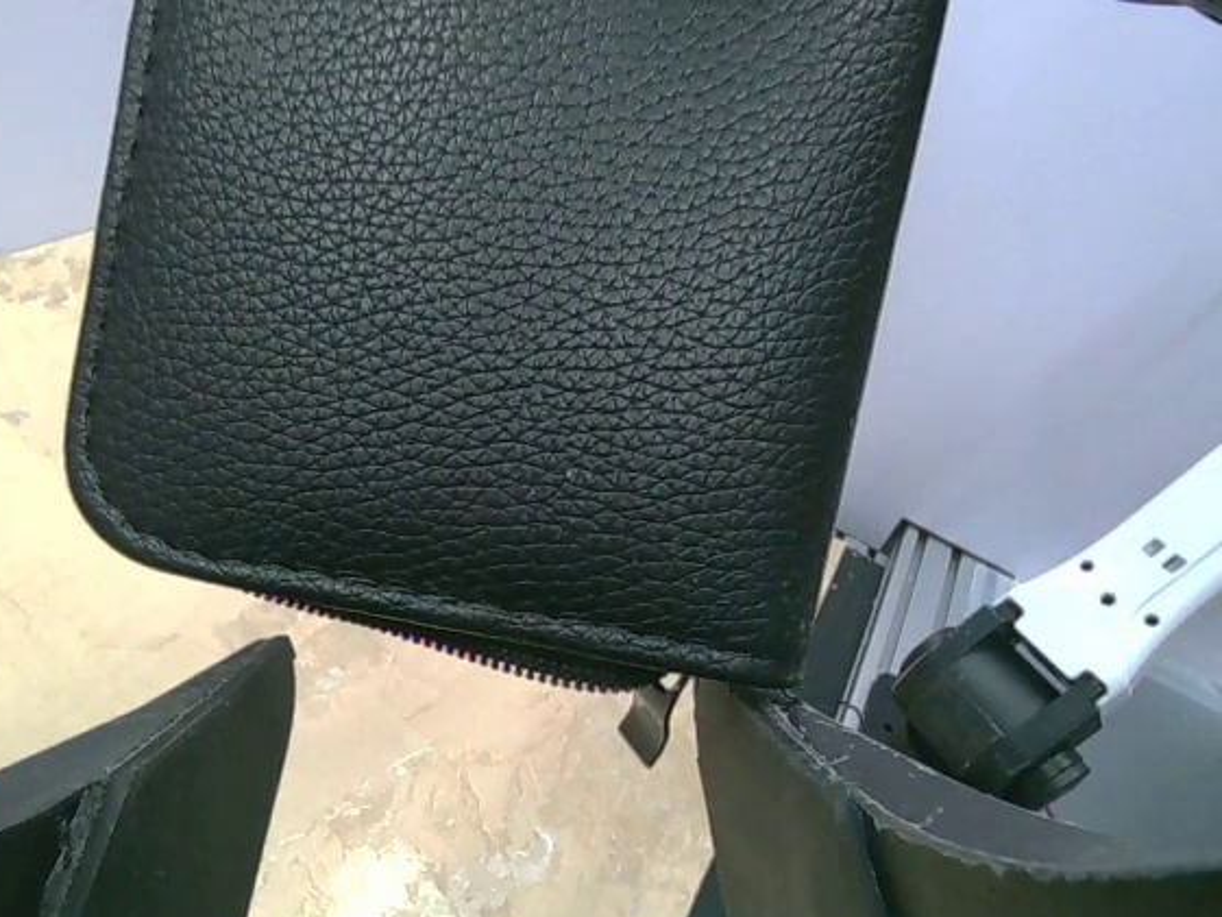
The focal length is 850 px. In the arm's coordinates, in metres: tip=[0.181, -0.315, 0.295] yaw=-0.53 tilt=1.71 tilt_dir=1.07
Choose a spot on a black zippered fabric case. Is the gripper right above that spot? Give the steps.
Black zippered fabric case: pixel (484, 310)
Where the gripper would land: (491, 669)
Gap right in the picture ≈ -0.013 m
Gap up in the picture ≈ -0.003 m
Picture right, in the arm's axes = (cos(yaw), sin(yaw)) = (cos(-0.53), sin(-0.53)) = (0.863, -0.506)
Picture up, in the arm's axes = (-sin(yaw), cos(yaw)) = (0.506, 0.863)
Move = gap right × picture right + gap up × picture up = -0.013 × (0.863, -0.506) + (-0.003) × (0.506, 0.863) = (-0.013, 0.004) m
Goal = tip + move = (0.181, -0.315) + (-0.013, 0.004) = (0.168, -0.311) m
Distance to move = √((-0.013)² + 0.004²) = 0.014 m
Lined up (within 0.02 m)? 0.014 < 0.02, so yes
